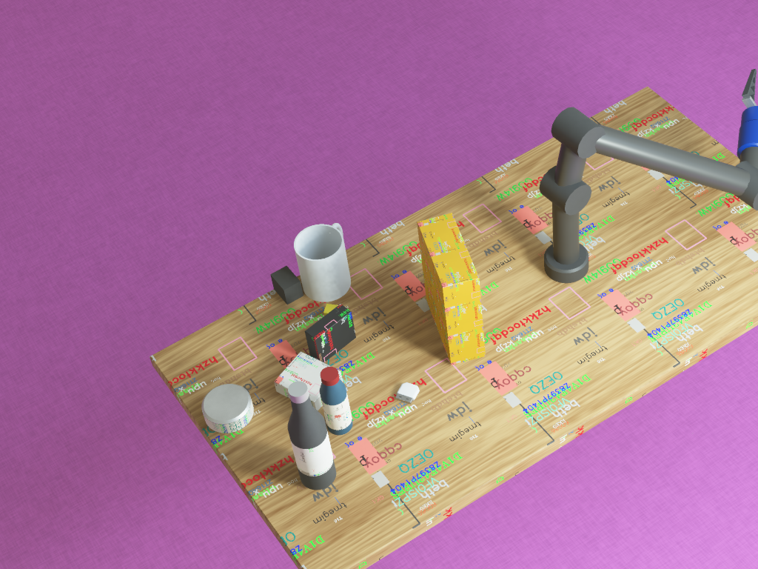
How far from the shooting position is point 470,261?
2.42 metres

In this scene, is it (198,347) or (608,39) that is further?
(608,39)

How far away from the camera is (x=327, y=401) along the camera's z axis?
7.887 ft

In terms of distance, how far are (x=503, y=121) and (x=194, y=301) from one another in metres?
1.02

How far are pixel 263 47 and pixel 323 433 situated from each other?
2367mm

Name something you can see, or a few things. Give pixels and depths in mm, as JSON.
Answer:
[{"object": "box", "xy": [330, 333], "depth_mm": 2545}]

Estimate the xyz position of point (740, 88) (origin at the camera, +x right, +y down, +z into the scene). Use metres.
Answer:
(1.010, -0.547, 4.123)

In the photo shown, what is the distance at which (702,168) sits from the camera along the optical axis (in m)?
2.50

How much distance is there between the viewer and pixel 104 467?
348.6 cm

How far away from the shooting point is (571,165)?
8.061 ft

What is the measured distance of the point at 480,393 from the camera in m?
2.50

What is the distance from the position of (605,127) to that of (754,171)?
0.965 feet

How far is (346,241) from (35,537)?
111.3 centimetres

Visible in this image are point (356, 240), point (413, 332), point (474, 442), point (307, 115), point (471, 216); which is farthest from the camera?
point (307, 115)

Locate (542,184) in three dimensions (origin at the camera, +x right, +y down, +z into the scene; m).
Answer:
(0.278, -0.171, 2.514)

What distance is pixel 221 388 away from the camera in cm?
251.9

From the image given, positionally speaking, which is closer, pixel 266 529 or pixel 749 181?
pixel 749 181

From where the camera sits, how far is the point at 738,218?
2700mm
